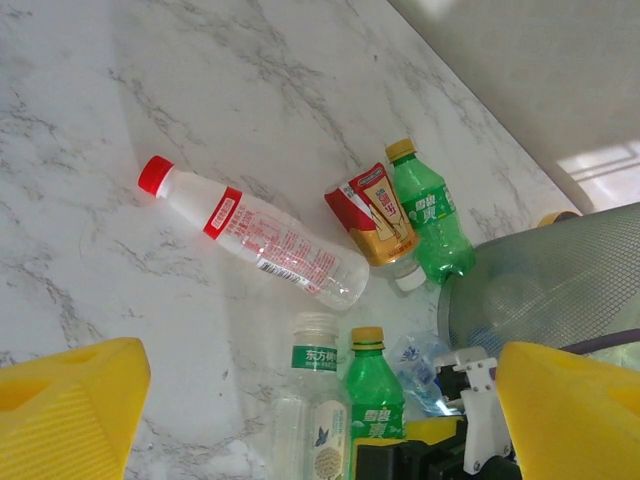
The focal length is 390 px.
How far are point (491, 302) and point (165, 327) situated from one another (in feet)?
1.06

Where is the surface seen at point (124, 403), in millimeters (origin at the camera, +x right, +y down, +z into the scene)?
(-43, 37, 86)

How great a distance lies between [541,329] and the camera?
365 mm

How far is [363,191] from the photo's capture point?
366 millimetres

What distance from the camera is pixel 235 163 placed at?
1.207 ft

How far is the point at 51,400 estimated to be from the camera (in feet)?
0.21

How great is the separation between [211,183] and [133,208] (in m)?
0.07

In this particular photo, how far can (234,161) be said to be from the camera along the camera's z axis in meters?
0.37

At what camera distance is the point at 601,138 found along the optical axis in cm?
56.2

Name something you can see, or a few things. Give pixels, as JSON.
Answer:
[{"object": "red-capped clear bottle", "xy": [265, 240]}]

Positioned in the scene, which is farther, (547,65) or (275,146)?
(547,65)

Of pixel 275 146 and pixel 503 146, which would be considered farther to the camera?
pixel 503 146

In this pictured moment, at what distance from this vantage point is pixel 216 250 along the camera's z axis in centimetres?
34.4

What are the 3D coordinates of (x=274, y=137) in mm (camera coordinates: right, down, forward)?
(-44, -101, 393)

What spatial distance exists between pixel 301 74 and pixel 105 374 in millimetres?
401

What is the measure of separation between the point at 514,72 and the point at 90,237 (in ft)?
1.83

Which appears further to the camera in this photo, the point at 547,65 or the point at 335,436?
the point at 547,65

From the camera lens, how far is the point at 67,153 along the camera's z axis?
30.1cm
